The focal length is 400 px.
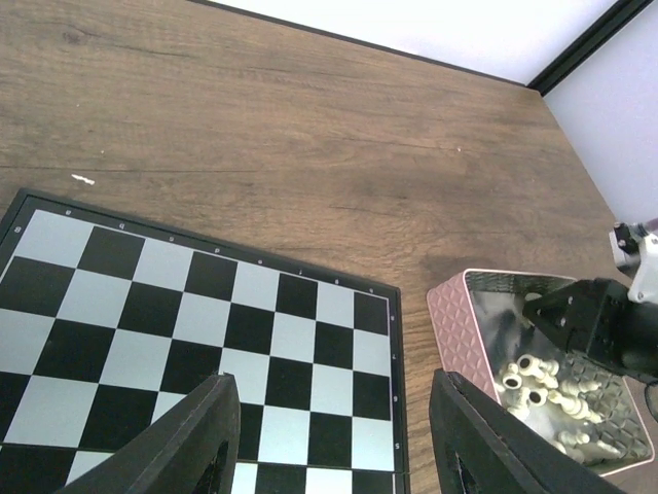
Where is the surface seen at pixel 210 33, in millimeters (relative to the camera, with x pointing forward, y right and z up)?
(416, -128, 226)

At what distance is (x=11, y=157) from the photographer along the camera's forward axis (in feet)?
0.883

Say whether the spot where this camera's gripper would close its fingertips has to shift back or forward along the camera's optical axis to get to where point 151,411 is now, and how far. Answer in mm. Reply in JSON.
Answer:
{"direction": "forward", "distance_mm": 128}

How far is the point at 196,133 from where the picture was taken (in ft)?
1.143

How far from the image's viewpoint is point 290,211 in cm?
35.4

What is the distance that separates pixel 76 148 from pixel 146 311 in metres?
0.142

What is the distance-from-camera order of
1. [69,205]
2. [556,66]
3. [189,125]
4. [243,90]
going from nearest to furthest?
[69,205] → [189,125] → [243,90] → [556,66]

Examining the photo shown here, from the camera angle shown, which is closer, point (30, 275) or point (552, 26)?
point (30, 275)

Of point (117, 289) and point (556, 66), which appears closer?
point (117, 289)

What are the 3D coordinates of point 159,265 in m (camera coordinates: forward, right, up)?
(0.264, -0.114, -0.009)

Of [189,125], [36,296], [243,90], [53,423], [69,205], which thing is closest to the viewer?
[53,423]

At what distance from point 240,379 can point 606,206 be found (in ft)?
2.145

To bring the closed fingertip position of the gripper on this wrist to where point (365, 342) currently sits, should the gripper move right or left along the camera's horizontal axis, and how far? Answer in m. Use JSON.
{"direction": "right", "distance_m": 0.024}

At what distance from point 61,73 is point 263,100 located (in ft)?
0.563

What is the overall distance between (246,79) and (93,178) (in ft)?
0.625

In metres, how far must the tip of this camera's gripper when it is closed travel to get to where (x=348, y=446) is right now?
0.193

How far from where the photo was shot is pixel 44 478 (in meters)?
0.191

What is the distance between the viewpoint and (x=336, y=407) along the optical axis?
27.3cm

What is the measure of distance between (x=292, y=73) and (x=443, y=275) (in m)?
0.273

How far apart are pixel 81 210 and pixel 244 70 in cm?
23.4

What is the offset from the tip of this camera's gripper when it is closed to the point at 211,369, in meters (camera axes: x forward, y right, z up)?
(0.153, -0.076, -0.039)

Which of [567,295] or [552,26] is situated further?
[552,26]

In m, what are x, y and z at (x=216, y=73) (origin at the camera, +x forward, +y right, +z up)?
(0.393, -0.115, 0.173)

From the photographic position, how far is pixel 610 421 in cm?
37.8

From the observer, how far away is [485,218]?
48.1 cm

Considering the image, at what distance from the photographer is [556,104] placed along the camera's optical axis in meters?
0.767

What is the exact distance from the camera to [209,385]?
84 mm
